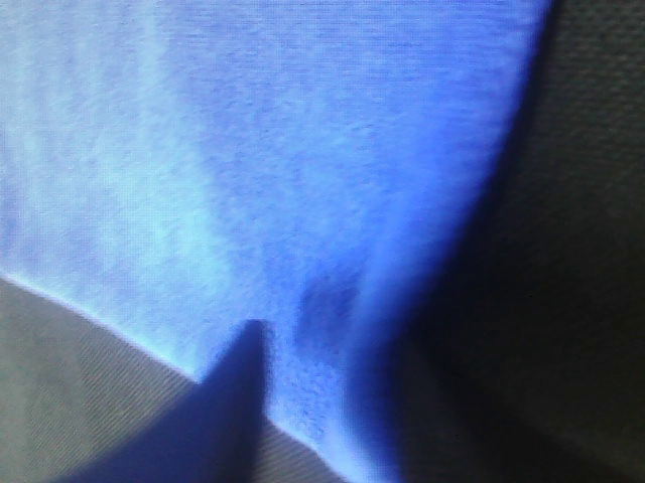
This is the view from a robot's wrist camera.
Could you work out the distance between the spot at (551, 456) and the spot at (218, 424)? (in mm) Leave out the unit. 46
So how far is the spot at (268, 318) from the spot at (258, 378)? (in mm) Leave out the unit. 48
So how far away from us is the spot at (268, 317) in this picture? (in mm) Leave out the unit. 136
What is the true 3D distance from the spot at (249, 404) to the spot at (211, 394)? (in mm) Leave out the unit. 7
Find the depth of the spot at (249, 404). (in mm) Leave out the unit. 80
How far away from the viewer does the spot at (551, 456) sit? (in mm) Leave out the unit. 64
Range to the spot at (268, 318)? (in mm) Leave out the unit. 136
